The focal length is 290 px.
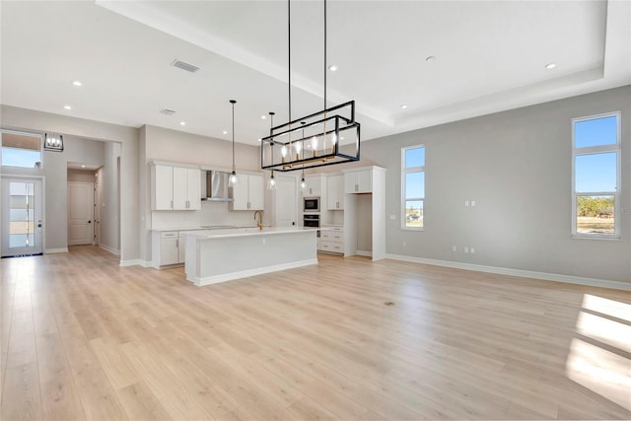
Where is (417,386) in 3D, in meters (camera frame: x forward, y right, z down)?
(2.04, 0.73, 1.26)

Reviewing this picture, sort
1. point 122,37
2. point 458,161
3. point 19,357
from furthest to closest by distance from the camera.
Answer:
point 458,161 → point 122,37 → point 19,357

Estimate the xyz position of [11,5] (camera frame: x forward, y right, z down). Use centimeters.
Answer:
(273, -291, -197)

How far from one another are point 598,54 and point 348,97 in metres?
3.63

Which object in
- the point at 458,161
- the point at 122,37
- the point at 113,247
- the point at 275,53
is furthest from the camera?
the point at 113,247

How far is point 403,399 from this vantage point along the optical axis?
1895 mm

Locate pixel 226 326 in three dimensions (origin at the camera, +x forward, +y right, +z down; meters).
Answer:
(3.11, -0.97, 1.27)

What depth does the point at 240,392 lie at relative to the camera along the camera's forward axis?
1.96 meters

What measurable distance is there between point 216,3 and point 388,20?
1.89m

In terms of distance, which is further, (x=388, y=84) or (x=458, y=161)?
(x=458, y=161)

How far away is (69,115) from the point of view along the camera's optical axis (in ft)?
19.1

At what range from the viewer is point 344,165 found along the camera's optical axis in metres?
8.73

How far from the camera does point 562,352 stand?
2529 mm

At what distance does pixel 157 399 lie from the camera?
188cm

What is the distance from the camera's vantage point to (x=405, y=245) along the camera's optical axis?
7.26m

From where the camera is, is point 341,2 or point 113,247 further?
point 113,247

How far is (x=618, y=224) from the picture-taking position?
4648mm

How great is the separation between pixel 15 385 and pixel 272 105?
4778mm

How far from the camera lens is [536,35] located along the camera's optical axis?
355 cm

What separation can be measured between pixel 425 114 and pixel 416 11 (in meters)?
3.46

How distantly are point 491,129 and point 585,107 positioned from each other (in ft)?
4.62

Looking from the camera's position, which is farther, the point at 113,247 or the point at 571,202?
the point at 113,247

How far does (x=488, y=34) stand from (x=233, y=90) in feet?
11.9
